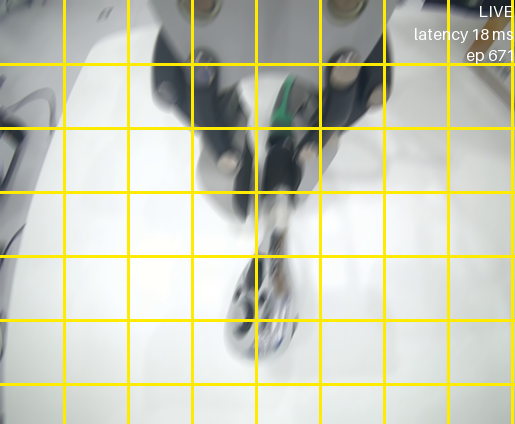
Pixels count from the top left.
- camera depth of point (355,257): 12 cm
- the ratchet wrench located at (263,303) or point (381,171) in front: the ratchet wrench located at (263,303)
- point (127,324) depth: 10 cm
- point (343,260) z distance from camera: 12 cm
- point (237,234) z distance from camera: 13 cm
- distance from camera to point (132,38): 22 cm
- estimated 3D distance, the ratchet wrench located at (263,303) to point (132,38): 33 cm
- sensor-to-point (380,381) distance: 9 cm
